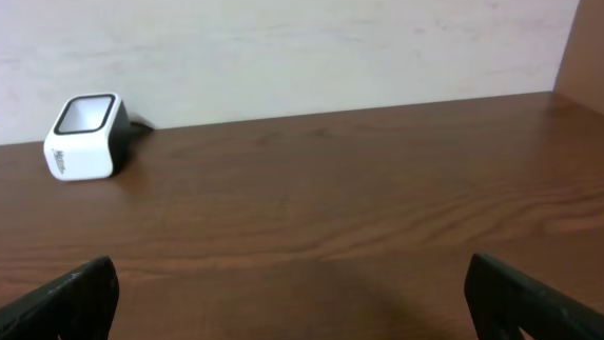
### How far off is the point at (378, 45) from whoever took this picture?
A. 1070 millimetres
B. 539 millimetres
B. 539 millimetres

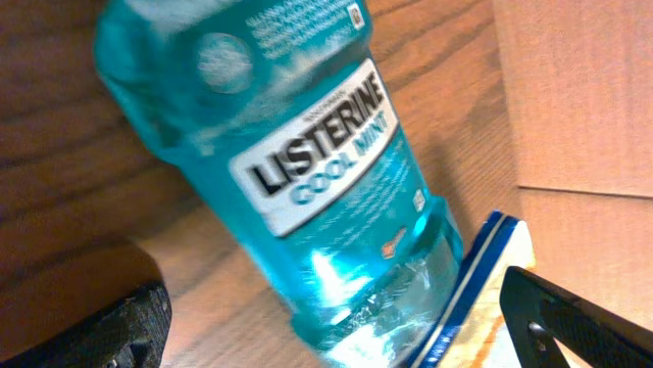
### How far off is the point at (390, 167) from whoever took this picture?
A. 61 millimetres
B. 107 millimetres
B. 107 millimetres

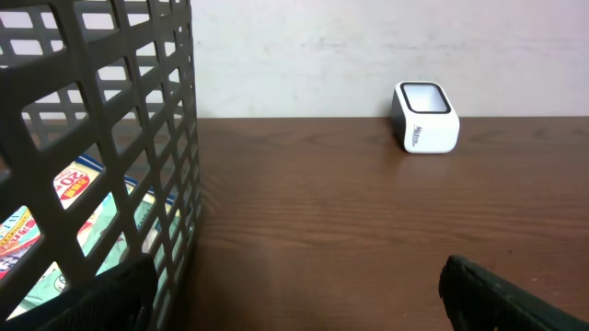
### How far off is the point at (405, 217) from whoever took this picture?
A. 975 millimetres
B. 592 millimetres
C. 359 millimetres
C. 359 millimetres

